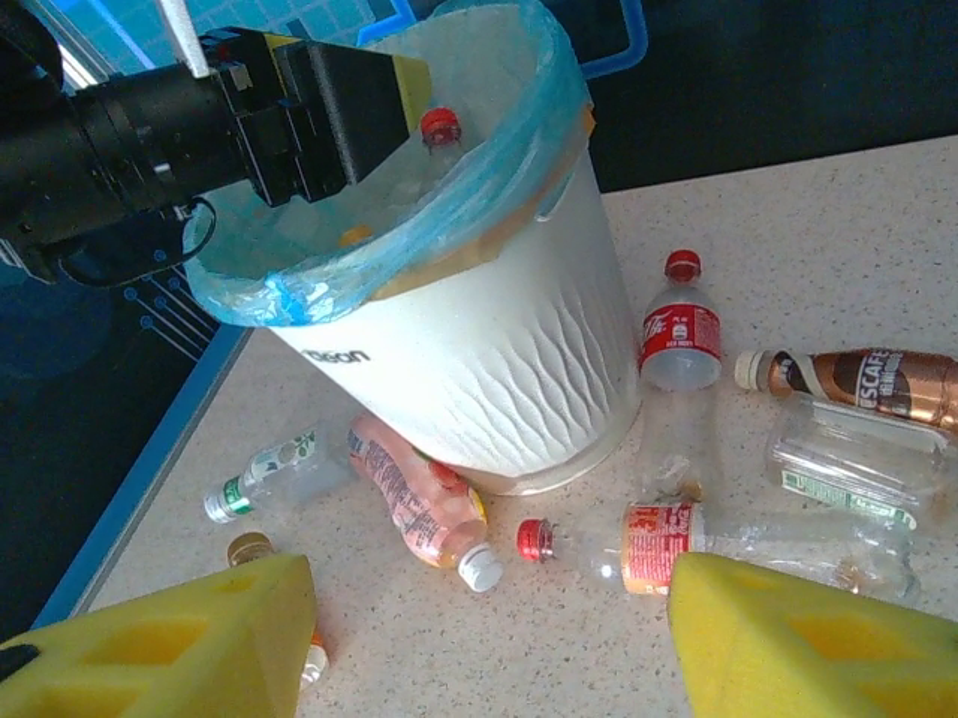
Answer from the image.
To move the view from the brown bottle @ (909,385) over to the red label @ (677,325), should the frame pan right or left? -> Left
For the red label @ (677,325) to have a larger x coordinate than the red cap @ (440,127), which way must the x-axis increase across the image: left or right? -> Right
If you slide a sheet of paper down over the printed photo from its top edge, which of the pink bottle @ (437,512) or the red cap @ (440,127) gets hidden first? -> The red cap
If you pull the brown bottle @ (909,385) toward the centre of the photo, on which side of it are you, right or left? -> Left
